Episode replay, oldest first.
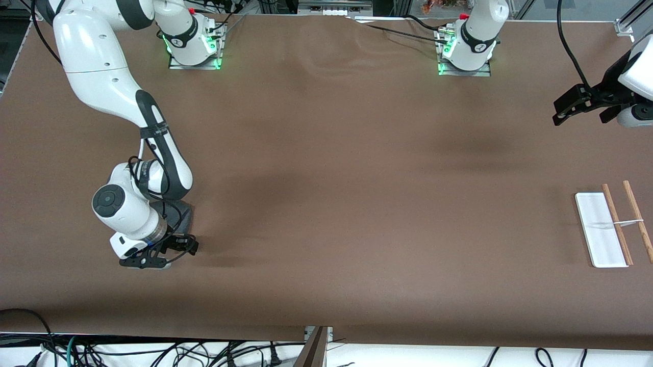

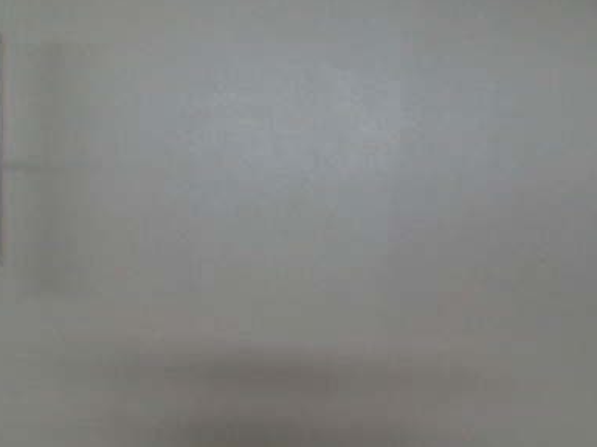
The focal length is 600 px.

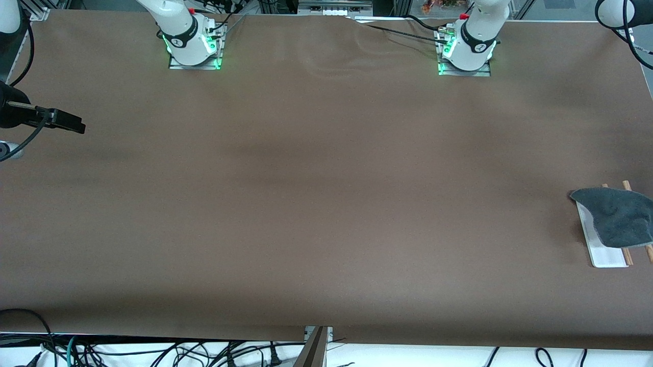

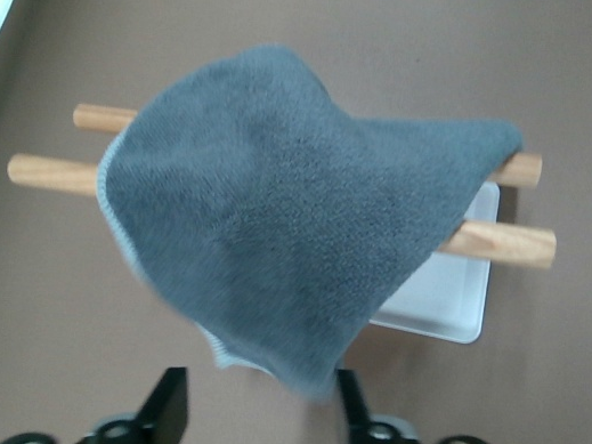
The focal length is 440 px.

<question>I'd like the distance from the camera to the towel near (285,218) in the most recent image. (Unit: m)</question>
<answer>0.163</answer>
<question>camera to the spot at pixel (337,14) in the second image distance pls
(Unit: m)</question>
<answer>0.598</answer>
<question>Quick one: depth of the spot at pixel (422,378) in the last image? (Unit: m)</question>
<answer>0.269</answer>
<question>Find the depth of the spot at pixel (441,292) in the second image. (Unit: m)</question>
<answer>0.602</answer>
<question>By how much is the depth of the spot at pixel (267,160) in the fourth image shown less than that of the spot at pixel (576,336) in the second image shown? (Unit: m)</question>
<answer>0.430</answer>
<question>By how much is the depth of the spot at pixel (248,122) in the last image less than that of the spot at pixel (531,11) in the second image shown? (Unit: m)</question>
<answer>0.411</answer>
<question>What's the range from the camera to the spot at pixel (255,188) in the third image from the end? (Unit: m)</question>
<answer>0.603</answer>
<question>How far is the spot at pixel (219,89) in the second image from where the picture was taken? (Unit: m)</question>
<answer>0.602</answer>
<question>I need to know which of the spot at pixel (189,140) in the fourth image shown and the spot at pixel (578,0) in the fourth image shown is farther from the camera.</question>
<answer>spot at pixel (578,0) in the fourth image shown</answer>
